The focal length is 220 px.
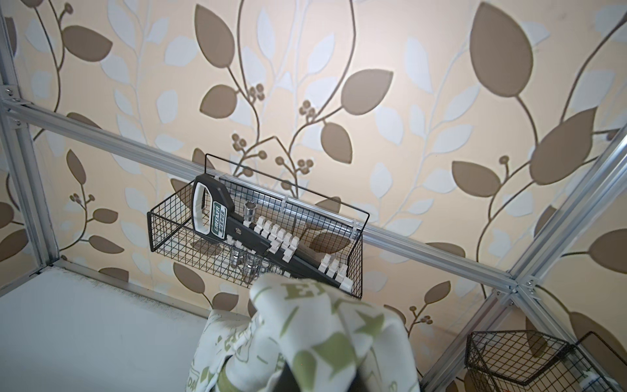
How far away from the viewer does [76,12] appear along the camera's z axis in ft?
1.344

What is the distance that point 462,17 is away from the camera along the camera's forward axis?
0.348 meters

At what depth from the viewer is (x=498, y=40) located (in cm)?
35.3

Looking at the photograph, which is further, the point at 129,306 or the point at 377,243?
the point at 129,306

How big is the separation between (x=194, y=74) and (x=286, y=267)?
384mm

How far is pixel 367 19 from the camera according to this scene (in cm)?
36.2

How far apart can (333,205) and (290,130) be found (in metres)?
0.179

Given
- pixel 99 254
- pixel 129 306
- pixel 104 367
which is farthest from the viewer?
pixel 99 254

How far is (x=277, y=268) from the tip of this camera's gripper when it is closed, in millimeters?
303

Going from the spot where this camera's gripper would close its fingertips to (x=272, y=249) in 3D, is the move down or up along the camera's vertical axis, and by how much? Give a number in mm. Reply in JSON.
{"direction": "down", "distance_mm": 42}

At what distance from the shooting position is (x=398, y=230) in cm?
49.9

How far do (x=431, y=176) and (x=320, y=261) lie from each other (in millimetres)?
275

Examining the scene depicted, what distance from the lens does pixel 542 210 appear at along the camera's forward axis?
0.442m

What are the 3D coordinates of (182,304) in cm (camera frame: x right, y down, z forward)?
(-40.7, 31.6, 65.3)

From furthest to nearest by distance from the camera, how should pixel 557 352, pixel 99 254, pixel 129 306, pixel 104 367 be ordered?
pixel 99 254 → pixel 129 306 → pixel 104 367 → pixel 557 352

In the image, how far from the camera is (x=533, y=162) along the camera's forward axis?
1.352 ft

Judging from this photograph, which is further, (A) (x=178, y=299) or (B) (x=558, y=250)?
(A) (x=178, y=299)

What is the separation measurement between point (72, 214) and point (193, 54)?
22.31 inches

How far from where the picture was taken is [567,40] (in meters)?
0.343

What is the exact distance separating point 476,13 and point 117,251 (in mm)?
974

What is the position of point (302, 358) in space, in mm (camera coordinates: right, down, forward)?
(-5, 45, 63)

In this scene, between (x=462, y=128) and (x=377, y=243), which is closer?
(x=462, y=128)

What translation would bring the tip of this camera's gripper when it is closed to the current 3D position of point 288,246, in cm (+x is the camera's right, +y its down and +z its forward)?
(-5.1, 3.7, 27.8)

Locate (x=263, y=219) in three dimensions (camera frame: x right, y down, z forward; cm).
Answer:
(-9.7, 4.7, 38.3)

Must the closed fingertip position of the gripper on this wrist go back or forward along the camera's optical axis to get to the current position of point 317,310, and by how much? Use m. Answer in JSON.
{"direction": "back", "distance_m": 0.019}

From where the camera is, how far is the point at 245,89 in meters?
0.423

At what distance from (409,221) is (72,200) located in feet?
2.834
